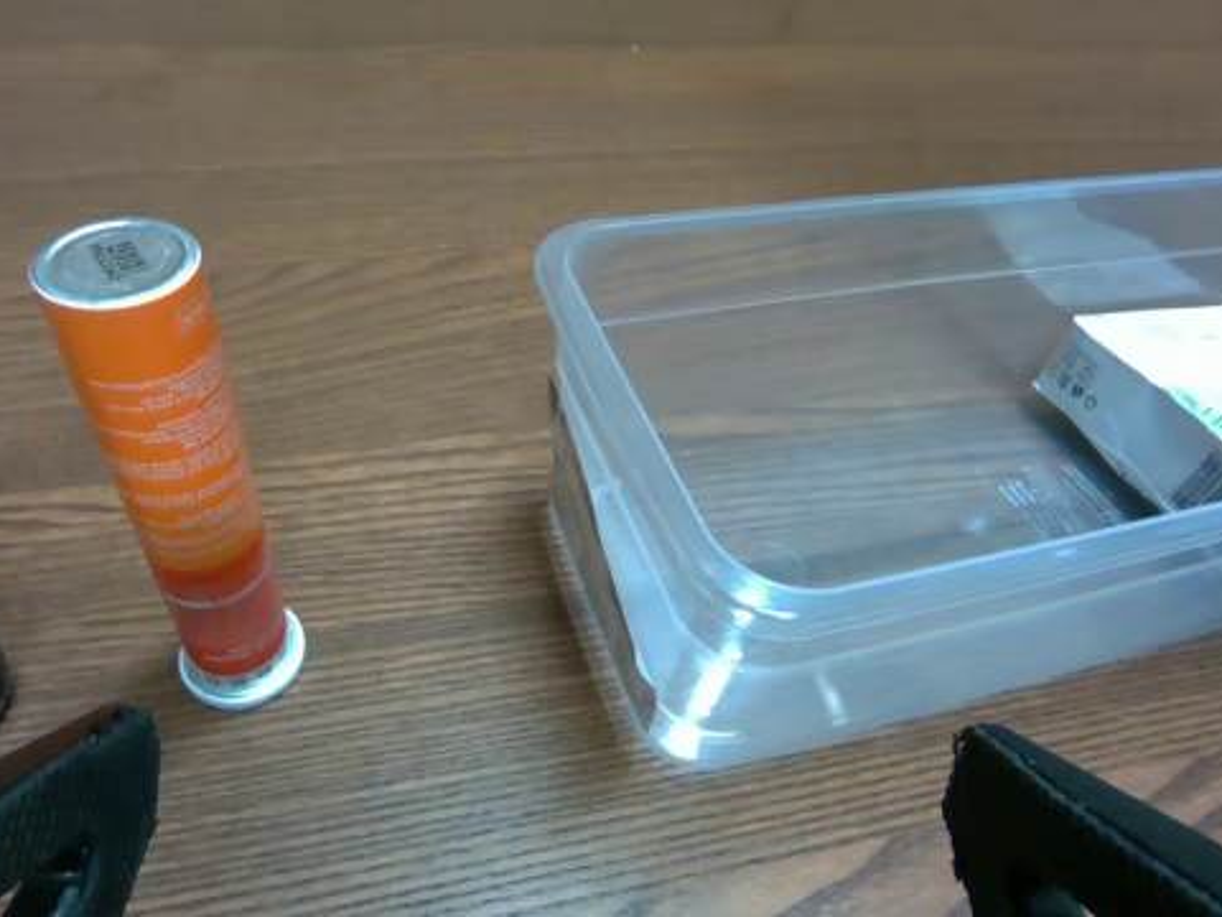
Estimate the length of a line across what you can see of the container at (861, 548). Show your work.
True size ≈ 16.0 cm
Edges: (942, 193), (985, 693)
Size in the image = √((985 - 942)² + (693 - 193)²) = 502 px
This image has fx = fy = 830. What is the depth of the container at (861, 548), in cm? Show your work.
Depth = focal length · true size / size in the image = 830 · 16.0 / 502 = 26.5 cm
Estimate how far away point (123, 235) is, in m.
0.144
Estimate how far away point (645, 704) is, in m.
0.227
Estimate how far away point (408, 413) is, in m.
0.313
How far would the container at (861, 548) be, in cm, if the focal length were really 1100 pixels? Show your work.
Depth = focal length · true size / size in the image = 1100 · 16.0 / 502 = 35.1 cm
